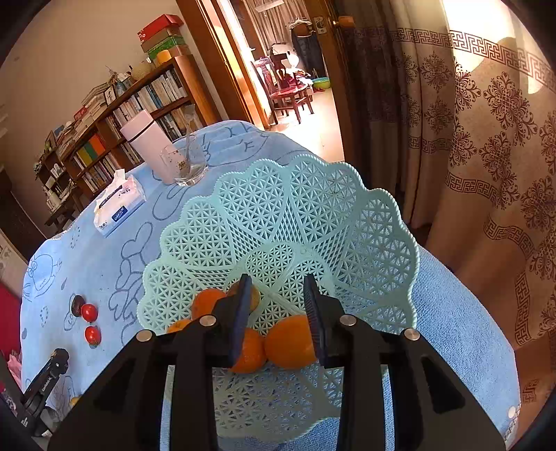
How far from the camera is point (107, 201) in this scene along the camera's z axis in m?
0.339

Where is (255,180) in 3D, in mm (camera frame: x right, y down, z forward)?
(-18, -44, 200)

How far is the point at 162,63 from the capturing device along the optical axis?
78.5cm

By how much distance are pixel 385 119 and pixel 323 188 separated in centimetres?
86.5

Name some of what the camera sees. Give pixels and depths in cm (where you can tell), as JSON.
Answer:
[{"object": "basket", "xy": [278, 214], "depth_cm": 20.2}, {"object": "patterned curtain", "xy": [487, 139]}, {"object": "dark fruit", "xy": [75, 304]}, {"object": "tan fruit", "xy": [256, 298], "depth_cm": 17.1}, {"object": "tissue pack", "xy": [117, 205], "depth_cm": 33.9}]

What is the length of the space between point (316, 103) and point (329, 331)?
339.7 cm

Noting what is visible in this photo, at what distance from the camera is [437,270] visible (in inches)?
4.94

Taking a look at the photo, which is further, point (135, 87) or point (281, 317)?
point (135, 87)

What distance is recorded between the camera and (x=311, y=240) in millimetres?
186

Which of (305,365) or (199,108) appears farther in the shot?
(199,108)

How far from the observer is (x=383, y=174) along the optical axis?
978 millimetres

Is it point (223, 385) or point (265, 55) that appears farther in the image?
point (265, 55)

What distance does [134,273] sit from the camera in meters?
0.247

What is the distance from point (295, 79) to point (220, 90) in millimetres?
1956

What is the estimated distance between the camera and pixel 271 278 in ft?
0.593

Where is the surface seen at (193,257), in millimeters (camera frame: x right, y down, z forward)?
(-81, 30, 200)

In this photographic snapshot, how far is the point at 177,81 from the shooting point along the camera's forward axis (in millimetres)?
922

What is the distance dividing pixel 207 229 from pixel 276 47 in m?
4.975
